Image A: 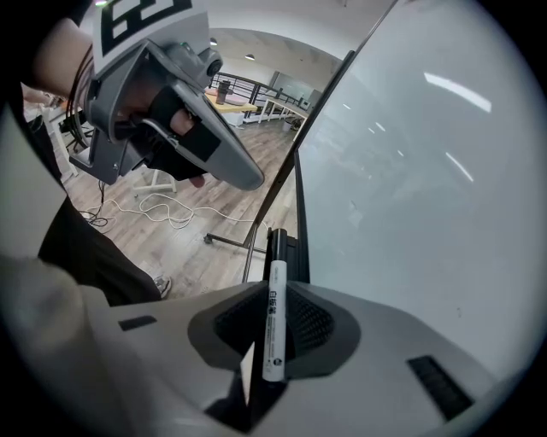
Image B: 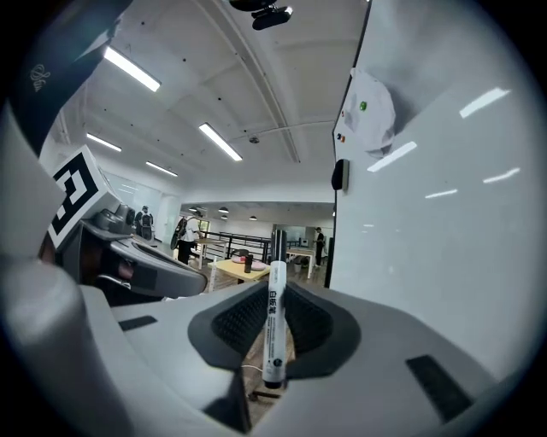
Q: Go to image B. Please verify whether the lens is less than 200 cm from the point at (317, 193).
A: No
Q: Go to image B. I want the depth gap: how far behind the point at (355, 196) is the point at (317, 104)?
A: 135.3 cm
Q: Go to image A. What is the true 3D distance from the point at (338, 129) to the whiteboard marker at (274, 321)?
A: 25.9 cm
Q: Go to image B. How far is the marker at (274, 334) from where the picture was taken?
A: 9.5 cm
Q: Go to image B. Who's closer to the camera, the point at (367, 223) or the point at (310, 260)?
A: The point at (367, 223)
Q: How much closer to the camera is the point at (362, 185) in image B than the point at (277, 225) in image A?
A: 95.1 cm
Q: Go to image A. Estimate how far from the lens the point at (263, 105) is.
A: 265.2 cm
